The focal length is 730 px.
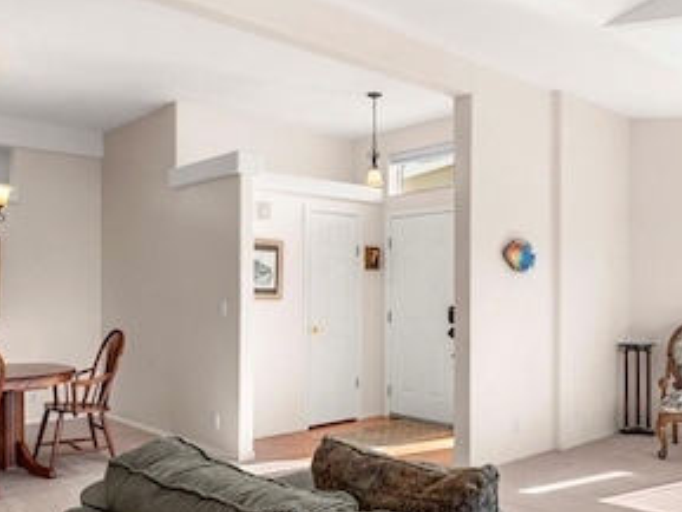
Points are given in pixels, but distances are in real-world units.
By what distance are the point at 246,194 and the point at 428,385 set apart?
255 cm

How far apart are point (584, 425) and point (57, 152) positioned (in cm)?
516

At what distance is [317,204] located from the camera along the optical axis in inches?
260

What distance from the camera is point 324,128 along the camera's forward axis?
7049mm

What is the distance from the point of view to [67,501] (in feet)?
14.1

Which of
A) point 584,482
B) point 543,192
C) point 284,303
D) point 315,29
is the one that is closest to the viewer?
point 315,29

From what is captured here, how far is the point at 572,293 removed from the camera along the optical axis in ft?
17.6

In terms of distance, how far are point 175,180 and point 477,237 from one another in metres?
2.55

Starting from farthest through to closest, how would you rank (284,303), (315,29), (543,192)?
(284,303) → (543,192) → (315,29)

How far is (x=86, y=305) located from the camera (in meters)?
7.02

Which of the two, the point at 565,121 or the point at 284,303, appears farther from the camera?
the point at 284,303

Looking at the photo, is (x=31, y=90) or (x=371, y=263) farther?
(x=371, y=263)

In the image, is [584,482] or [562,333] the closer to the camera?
[584,482]

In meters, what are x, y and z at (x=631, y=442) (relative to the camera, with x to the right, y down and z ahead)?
(2.25, 1.44, 5.45)

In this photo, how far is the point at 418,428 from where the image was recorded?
6.38m

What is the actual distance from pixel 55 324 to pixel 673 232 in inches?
215

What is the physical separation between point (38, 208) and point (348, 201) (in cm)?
277

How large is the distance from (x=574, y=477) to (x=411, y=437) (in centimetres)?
171

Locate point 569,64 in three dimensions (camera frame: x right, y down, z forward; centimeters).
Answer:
(148, -122, 469)

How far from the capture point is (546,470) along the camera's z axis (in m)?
4.69

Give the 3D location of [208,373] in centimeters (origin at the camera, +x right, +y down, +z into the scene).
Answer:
(-99, 91, 560)

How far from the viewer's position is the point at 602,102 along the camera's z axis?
5.55 meters

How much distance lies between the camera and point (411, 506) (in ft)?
5.10
